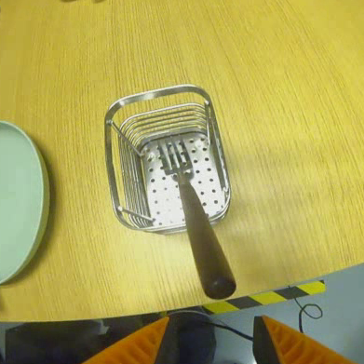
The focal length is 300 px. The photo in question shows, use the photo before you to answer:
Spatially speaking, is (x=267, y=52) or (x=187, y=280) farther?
(x=267, y=52)

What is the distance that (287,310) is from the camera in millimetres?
943

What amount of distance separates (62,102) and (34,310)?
27.7 centimetres

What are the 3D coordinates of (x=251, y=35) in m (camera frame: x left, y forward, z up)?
(-0.081, 0.327, 0.213)

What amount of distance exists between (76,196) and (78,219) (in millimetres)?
28

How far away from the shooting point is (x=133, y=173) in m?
0.282

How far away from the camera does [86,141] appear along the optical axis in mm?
317

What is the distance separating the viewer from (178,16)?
34.8 centimetres

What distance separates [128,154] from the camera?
0.280 meters

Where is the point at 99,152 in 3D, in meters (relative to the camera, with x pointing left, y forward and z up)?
(0.089, 0.312, 0.037)

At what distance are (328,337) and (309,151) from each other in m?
1.028

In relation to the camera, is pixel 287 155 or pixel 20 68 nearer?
pixel 287 155

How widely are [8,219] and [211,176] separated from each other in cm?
23.7

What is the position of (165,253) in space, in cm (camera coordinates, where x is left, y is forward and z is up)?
(1.7, 27.7, -7.7)

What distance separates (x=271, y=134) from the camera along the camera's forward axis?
29.3cm

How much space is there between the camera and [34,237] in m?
0.288

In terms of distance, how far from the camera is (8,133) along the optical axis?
1.026 feet

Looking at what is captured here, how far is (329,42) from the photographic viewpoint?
31.2cm

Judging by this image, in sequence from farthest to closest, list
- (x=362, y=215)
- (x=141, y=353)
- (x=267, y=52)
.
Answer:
1. (x=267, y=52)
2. (x=362, y=215)
3. (x=141, y=353)

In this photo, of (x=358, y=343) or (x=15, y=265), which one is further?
(x=358, y=343)

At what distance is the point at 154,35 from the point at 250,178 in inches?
9.73

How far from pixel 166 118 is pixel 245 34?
0.560 ft

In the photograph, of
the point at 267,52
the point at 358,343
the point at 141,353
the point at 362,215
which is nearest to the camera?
the point at 141,353
